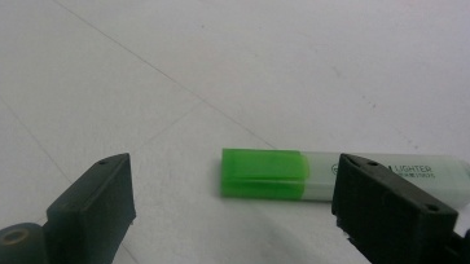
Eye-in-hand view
How long is it, the bright green cap @ 264,174, in inches? Answer: Around 1.6 inches
2 inches of clearance, enough for the bright green cap @ 264,174? (yes/no) Answer: Yes
How far are the highlighter @ 289,175 and the bright green cap @ 264,174 from each other, in inches? Answer: Around 0.5 inches
